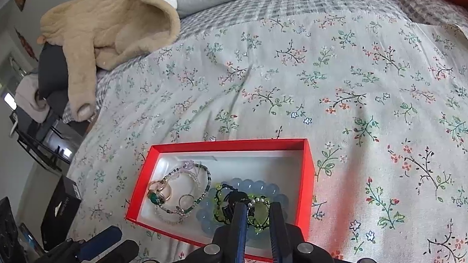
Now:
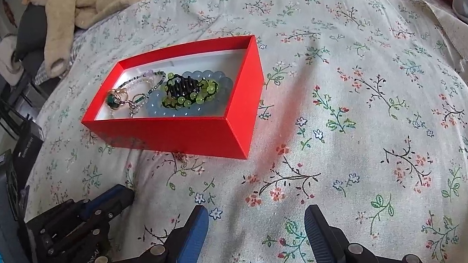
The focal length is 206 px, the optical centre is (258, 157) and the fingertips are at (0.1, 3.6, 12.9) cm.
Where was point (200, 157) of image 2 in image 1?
[257, 261]
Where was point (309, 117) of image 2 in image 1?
[362, 220]
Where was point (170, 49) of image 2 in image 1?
[210, 142]
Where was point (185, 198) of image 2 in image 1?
out of view
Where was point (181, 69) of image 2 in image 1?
[226, 169]
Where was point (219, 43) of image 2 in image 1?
[267, 143]
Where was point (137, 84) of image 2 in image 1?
[178, 174]
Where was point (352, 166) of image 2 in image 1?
[398, 262]
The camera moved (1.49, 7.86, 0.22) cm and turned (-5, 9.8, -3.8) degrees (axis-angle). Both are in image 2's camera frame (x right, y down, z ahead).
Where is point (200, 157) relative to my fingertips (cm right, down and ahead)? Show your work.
Match in image 1: (257, 261)
Lens distortion: too large to triangulate
Depth by eye ≈ 17.7 cm
Right of the camera ≈ -5.1 cm
Down from the camera ≈ -0.1 cm
Offset = (right, down, depth) − fingertips = (-5.1, -0.1, 17.7) − (0.1, 3.6, 12.9) = (-5.2, -3.7, 4.8) cm
Would closing now pinch that exact spot? no
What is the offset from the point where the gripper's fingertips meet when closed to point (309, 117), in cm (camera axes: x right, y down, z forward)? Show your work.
Match in image 1: (362, 220)
Lens distortion: too large to triangulate
Depth by eye ≈ 17.0 cm
Right of the camera ≈ 4.4 cm
Down from the camera ≈ -3.4 cm
Offset = (right, down, depth) − fingertips = (4.4, -3.4, 17.0) − (0.1, 3.6, 12.9) = (4.3, -7.0, 4.1) cm
Would closing now pinch that exact spot? no
